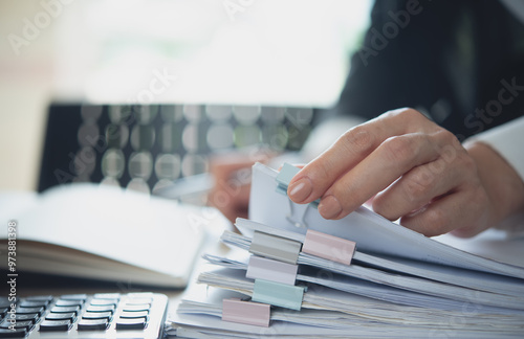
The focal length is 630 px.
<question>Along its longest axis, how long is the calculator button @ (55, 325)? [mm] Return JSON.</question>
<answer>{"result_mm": 14}</answer>
